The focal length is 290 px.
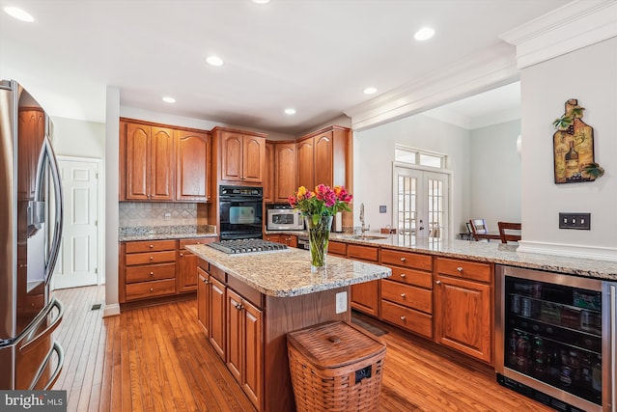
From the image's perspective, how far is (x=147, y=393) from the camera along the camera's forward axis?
6.40 feet

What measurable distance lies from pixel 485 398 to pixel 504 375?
0.84 ft

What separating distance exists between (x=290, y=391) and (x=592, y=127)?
2.60 m

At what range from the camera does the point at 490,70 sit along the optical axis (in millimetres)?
2643

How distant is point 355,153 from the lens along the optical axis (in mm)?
4303

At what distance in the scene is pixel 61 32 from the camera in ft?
7.81

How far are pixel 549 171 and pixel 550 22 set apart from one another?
3.53 feet

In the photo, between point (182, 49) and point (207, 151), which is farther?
point (207, 151)

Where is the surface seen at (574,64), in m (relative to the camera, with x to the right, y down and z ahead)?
(1.90, -1.01, 2.07)

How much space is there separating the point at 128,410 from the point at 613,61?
380 centimetres

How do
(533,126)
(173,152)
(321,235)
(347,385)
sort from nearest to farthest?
(347,385) < (321,235) < (533,126) < (173,152)

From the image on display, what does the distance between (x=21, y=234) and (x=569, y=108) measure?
334cm

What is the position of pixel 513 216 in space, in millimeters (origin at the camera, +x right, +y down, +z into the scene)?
(4026, 208, 5711)

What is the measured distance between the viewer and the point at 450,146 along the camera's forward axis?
5.90 meters

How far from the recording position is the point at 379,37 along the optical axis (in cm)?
243

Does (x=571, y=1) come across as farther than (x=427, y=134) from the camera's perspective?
No

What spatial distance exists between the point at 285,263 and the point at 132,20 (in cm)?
218

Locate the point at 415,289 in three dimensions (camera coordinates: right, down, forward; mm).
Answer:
(971, 761, 2633)

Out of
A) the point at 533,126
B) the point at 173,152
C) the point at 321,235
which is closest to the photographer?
the point at 321,235

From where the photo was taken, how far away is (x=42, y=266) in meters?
1.50

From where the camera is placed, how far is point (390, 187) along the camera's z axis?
4861 millimetres

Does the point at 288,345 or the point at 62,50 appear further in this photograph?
the point at 62,50

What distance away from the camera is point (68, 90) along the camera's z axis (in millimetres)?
3568
